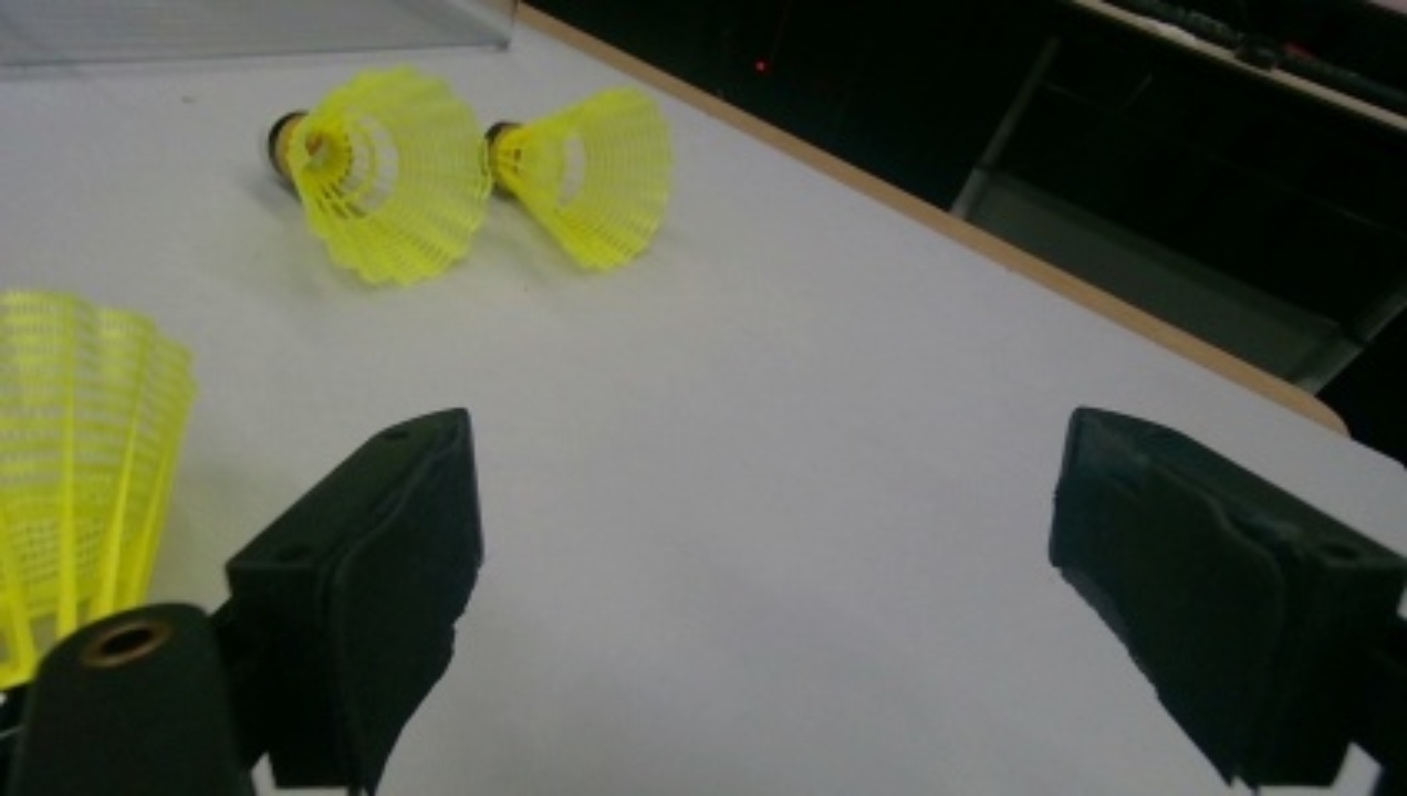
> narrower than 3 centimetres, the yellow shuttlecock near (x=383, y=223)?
no
